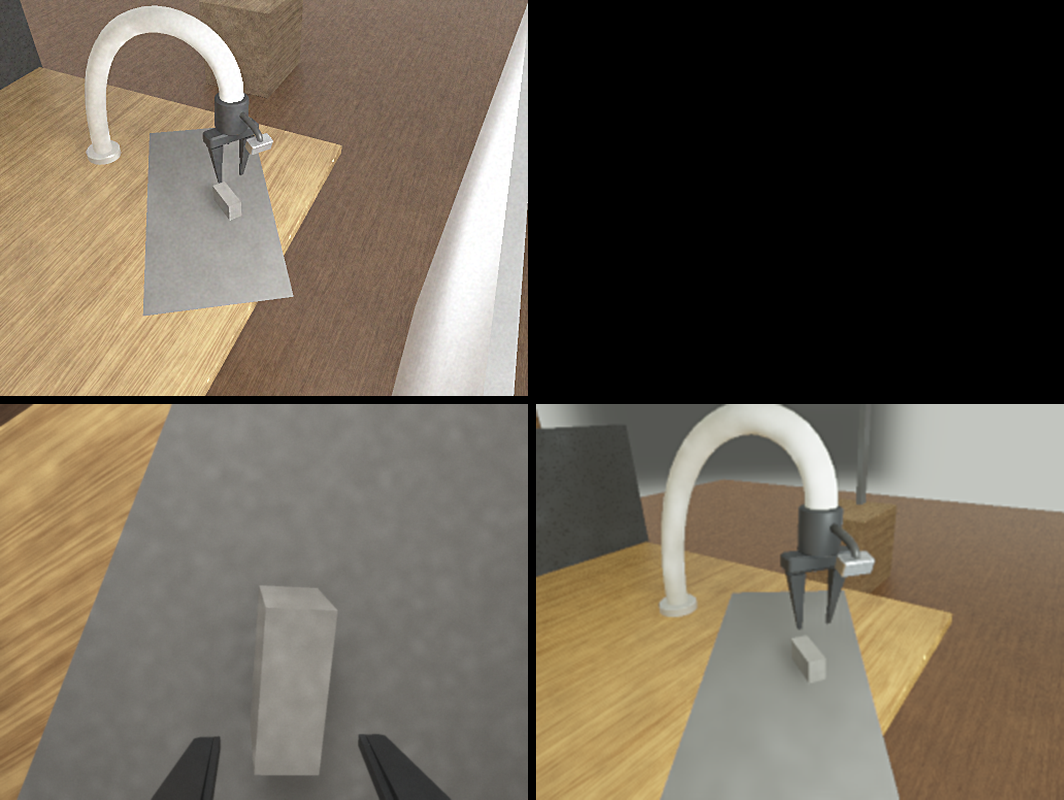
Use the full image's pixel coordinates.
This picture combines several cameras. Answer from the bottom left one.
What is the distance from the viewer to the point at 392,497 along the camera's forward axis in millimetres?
223

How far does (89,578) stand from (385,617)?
0.535 ft

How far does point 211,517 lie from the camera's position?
218mm

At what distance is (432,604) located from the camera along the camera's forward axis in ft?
0.79

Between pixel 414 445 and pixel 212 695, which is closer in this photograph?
pixel 414 445

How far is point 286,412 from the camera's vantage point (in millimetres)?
208

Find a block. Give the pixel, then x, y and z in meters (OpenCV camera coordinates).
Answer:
(290, 680), at (0.012, 0.036, 0.196)

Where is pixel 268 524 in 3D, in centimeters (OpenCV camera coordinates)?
(0.2, -4.1, 22.1)

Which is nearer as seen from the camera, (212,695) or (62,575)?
(62,575)

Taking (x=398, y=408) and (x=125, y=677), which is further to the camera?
(x=125, y=677)

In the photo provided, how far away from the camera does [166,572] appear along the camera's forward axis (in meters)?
0.22

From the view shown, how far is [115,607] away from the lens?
0.23 meters

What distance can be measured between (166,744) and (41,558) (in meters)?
0.12

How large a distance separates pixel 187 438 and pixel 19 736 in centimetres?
19.1

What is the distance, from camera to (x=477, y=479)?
22.4cm

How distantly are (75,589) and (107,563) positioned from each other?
2.2cm

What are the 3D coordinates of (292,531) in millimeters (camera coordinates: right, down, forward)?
(15, -37, 223)

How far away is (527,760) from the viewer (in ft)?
0.90
